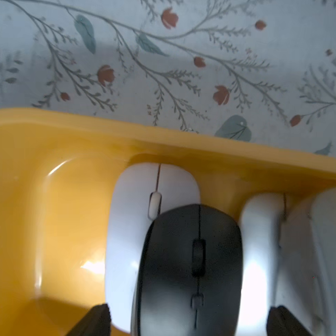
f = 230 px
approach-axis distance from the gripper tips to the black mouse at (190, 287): 1.9 centimetres
